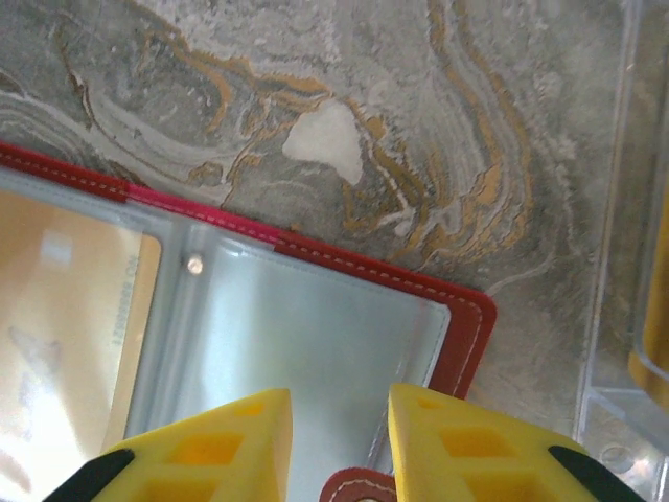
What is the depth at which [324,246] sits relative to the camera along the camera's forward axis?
0.107 metres

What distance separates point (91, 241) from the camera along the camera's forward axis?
10.6 centimetres

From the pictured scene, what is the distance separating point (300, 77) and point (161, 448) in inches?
3.39

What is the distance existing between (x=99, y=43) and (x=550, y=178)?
12.1 centimetres

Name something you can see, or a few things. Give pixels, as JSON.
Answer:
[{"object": "empty clear sleeve", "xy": [314, 335]}, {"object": "clear plastic box", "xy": [617, 261]}]

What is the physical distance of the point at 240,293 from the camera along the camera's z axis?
10.5cm

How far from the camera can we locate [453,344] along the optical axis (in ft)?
0.347

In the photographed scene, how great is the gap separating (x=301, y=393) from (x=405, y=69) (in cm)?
8.6

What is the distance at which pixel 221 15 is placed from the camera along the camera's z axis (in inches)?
4.02

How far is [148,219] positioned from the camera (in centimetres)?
10.7

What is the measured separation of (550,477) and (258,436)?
45 millimetres

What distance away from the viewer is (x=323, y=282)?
10.3 centimetres

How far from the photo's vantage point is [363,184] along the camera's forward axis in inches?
4.11

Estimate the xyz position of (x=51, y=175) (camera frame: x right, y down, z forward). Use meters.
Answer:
(-0.077, -0.021, 0.109)

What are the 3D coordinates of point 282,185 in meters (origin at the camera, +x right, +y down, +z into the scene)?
(-0.014, -0.017, 0.107)
